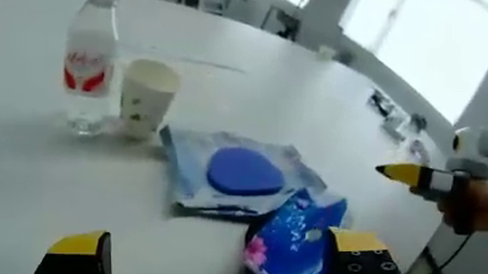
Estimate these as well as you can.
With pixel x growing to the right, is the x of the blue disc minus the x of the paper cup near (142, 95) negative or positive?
positive
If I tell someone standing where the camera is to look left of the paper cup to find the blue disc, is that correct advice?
no
